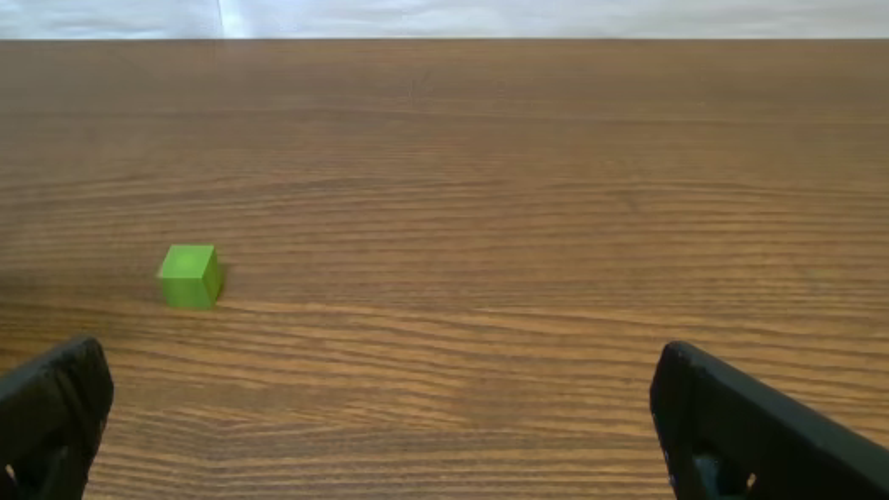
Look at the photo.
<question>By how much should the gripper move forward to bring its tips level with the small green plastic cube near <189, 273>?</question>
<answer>Around 0.184 m.</answer>
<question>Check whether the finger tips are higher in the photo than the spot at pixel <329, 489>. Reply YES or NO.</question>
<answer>YES.</answer>
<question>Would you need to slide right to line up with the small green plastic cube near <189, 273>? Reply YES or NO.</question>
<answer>NO.</answer>
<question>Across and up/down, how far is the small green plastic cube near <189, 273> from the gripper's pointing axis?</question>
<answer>0.111 m left, 0.113 m down.</answer>
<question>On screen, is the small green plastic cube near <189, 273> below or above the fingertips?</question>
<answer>Above.</answer>
